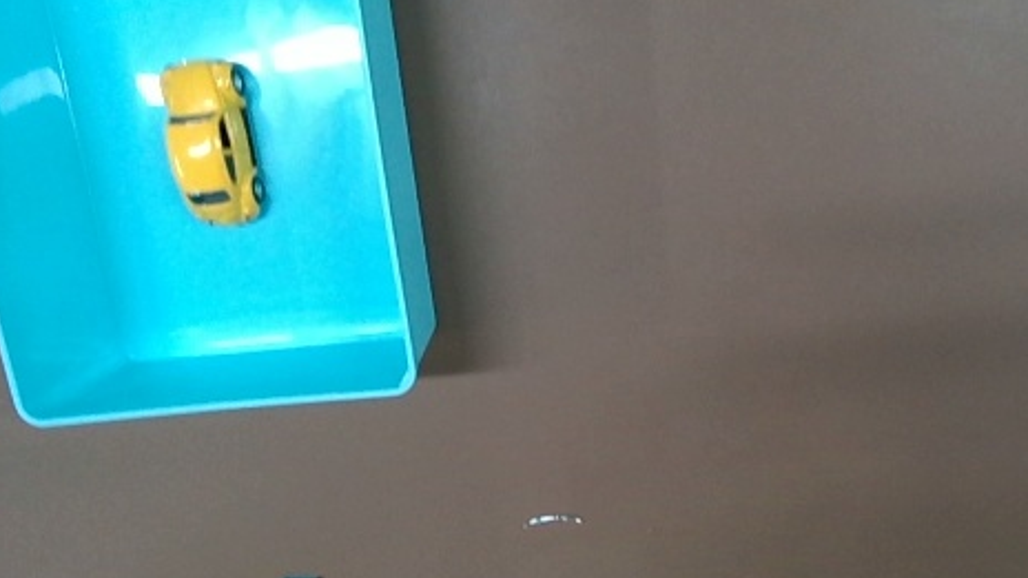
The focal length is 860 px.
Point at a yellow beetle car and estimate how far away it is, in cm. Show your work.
Position in the image: (202, 91)
Opposite edges: (195, 62), (225, 224)
Size in the image = sqrt((225 - 195)^2 + (224 - 62)^2) = 165 px
True size ≈ 10.1 cm
Depth = focal length * true size / size in the image = 860 * 10.1 / 165 = 52.6 cm
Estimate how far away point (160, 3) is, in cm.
54.7
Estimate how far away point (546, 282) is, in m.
0.590
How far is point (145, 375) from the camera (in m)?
0.561
